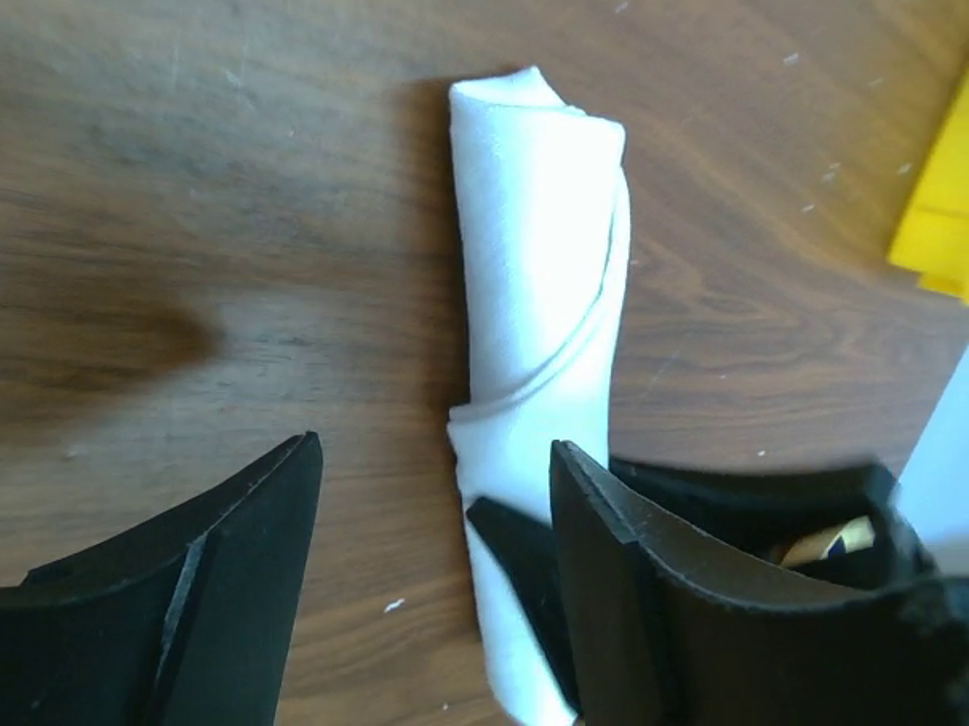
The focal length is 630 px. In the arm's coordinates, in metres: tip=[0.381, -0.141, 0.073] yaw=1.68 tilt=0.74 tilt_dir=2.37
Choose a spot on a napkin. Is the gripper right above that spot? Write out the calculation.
Napkin: at (541, 327)
Going straight down, the gripper lands at: (335, 370)
Offset right in the image ≈ 0.056 m
Offset up in the image ≈ 0.011 m
Image right, in the arm's axes = (cos(yaw), sin(yaw)) = (cos(1.68), sin(1.68)) = (-0.109, 0.994)
Image up, in the arm's axes = (-sin(yaw), cos(yaw)) = (-0.994, -0.109)
Move = offset right · image right + offset up · image up = 0.056 · (-0.109, 0.994) + 0.011 · (-0.994, -0.109) = (-0.017, 0.054) m
New position = tip + move = (0.381, -0.141) + (-0.017, 0.054) = (0.364, -0.087) m
Distance to move = √((-0.017)² + 0.054²) = 0.057 m
Lined up (within 0.02 m)? 0.057 ≥ 0.02, so no
